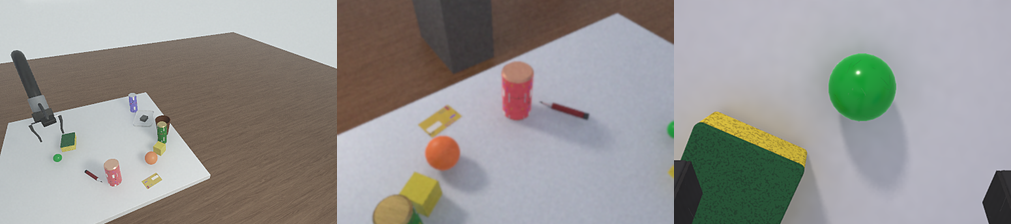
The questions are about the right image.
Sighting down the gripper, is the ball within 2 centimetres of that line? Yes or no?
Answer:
no
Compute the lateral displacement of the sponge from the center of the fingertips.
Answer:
left: 6.1 centimetres
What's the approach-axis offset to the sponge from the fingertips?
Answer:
6.7 centimetres
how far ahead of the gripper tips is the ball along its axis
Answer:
9.6 centimetres
